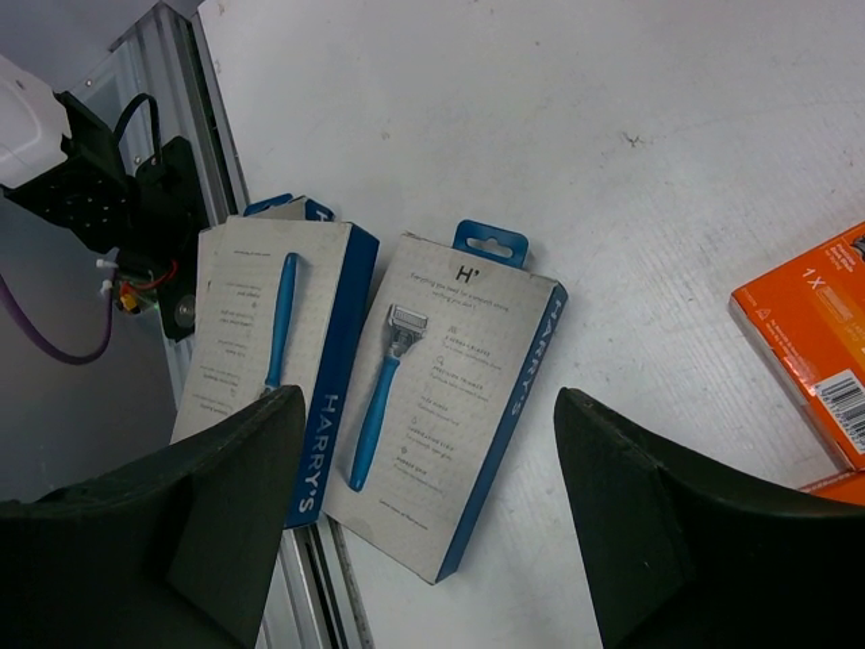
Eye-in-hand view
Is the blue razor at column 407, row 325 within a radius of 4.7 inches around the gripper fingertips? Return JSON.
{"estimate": false}

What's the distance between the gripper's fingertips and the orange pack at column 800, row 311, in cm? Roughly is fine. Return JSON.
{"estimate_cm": 22}

